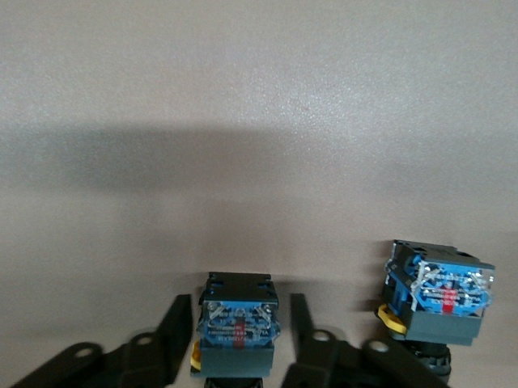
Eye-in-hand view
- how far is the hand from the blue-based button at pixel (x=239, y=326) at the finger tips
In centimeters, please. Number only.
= 2.8
